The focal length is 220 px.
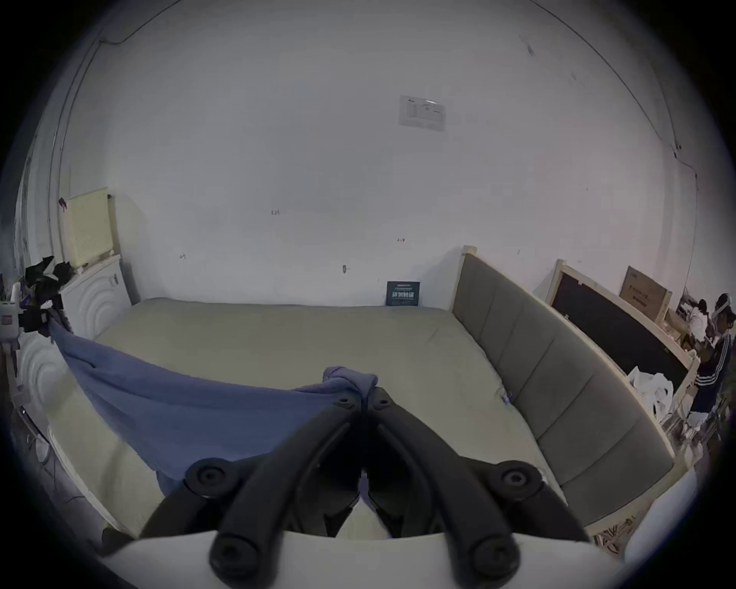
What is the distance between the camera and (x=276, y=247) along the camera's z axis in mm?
1002

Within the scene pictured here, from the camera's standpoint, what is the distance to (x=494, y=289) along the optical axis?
2.434ft

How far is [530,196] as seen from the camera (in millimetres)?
931

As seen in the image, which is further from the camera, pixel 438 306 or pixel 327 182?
pixel 438 306

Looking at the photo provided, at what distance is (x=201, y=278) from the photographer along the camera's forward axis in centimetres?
102.8

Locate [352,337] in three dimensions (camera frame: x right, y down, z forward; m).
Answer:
(-0.062, 0.173, 0.876)

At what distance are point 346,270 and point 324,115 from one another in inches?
30.09

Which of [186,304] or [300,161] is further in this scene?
[186,304]

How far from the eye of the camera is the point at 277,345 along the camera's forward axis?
0.79 metres

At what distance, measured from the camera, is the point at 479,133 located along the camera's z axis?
2.606ft

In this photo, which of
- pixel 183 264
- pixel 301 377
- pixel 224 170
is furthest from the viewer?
pixel 183 264

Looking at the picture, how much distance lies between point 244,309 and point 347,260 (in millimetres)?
595

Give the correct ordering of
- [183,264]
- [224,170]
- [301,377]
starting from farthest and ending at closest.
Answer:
[183,264]
[224,170]
[301,377]

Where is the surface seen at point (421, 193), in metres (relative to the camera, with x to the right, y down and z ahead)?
(0.250, -0.478, 0.937)

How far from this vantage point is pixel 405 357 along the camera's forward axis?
0.77 meters

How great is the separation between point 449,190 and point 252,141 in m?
0.98

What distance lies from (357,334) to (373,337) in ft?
0.22

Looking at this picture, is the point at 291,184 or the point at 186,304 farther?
the point at 186,304

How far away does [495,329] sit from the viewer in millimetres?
705

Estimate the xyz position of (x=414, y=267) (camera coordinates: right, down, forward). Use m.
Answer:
(0.241, -0.141, 1.095)

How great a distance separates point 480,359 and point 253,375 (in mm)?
804

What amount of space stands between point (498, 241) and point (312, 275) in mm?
1024

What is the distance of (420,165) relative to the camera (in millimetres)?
879
